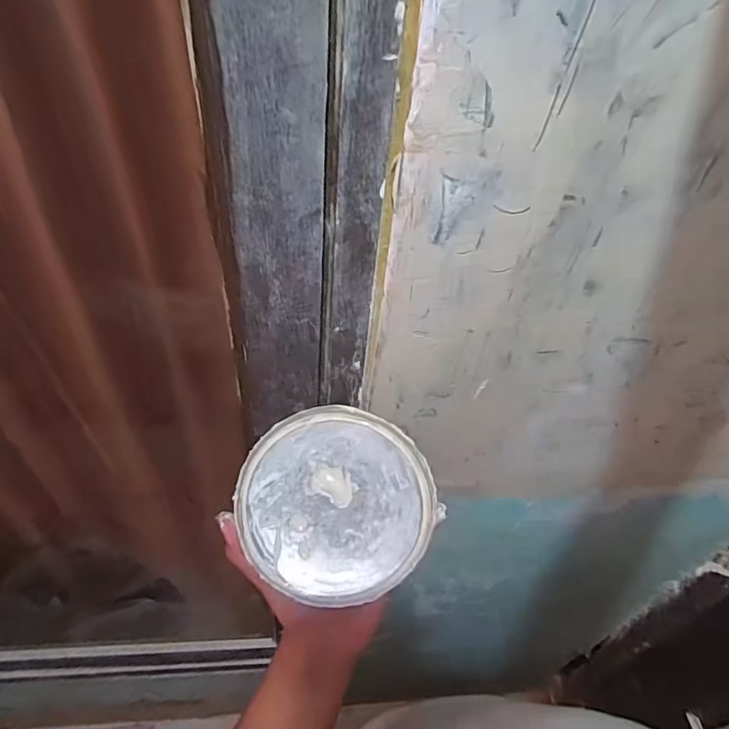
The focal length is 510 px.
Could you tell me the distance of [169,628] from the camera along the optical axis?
1.330 meters

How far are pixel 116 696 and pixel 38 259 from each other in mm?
1012

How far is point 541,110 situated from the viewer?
0.306 metres

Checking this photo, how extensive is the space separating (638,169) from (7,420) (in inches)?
39.30

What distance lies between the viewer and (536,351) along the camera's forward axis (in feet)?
1.491

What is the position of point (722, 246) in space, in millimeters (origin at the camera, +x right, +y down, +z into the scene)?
(269, -88, 380)

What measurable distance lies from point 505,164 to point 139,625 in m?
1.460

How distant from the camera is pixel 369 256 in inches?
14.66

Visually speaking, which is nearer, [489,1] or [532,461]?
[489,1]

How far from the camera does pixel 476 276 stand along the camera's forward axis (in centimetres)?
38.9

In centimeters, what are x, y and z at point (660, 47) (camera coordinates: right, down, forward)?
(16.7, -17.9, 28.5)

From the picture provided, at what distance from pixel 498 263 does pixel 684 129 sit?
13.9 centimetres

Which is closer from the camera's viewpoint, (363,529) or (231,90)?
(231,90)

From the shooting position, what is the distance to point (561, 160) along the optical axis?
329 millimetres

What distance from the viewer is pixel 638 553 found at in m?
0.795

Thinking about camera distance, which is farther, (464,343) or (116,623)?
(116,623)

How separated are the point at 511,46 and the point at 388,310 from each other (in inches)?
7.65

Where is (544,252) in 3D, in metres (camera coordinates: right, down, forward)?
(0.135, -0.084, 0.378)

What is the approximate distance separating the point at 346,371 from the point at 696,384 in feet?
1.135

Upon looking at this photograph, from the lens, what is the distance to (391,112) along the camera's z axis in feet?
0.994

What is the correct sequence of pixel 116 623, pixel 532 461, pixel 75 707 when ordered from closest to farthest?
1. pixel 532 461
2. pixel 75 707
3. pixel 116 623

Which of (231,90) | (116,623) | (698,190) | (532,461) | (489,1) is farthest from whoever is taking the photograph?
(116,623)

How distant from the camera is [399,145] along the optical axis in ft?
1.035
